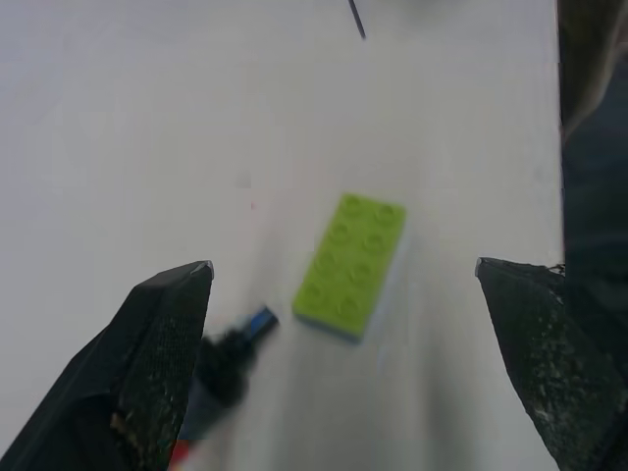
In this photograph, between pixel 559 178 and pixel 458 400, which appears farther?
pixel 559 178

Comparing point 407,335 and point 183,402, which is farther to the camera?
point 407,335

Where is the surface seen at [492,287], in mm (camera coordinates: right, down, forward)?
(44, 13, 96)

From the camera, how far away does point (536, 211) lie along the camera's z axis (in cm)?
19.0

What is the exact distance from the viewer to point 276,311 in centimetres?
17.7

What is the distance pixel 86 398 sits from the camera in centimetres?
5.6

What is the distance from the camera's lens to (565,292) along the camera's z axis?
7.1 cm

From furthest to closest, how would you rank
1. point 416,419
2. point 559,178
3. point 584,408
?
point 559,178
point 416,419
point 584,408

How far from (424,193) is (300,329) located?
9.4cm

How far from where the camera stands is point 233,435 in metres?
0.151

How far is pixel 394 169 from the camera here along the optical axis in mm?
212

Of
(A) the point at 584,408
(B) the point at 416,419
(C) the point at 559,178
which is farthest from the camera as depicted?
(C) the point at 559,178

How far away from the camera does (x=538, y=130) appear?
21.8cm

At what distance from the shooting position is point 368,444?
144mm

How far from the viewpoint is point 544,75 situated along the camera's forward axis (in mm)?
240

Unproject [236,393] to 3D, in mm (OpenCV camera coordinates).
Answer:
(-32, 65, 159)

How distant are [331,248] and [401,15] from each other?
0.212 m

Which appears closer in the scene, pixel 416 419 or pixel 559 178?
pixel 416 419

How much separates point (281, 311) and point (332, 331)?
0.083 ft

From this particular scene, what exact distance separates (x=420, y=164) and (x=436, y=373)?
112mm

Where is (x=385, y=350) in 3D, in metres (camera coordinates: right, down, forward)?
(0.029, 0.048, 0.162)

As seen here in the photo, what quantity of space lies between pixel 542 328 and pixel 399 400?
9.1 centimetres

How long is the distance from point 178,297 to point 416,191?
15.2 centimetres
